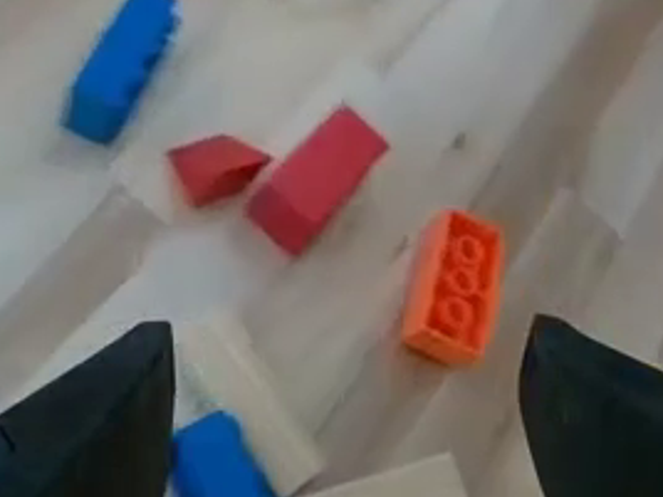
Point x=236, y=35 is at a depth of 38.7 cm.
The distance from the camera to point x=602, y=315 is 42.0 cm.
Measured point to point, point x=236, y=35 and point x=115, y=105 are 10.0 cm apart.
Looking at point x=115, y=105 and point x=550, y=248, the camera sits closer to point x=115, y=105.
Relative to the camera, point x=102, y=389 sits at a depth of 8.2 cm.
